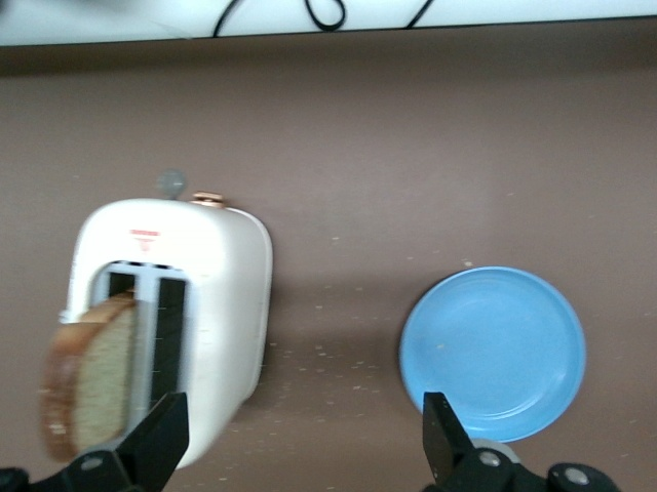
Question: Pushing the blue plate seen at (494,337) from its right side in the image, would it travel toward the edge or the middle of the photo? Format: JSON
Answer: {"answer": "the middle"}

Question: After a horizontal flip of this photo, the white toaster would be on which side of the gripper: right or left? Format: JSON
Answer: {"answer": "right"}

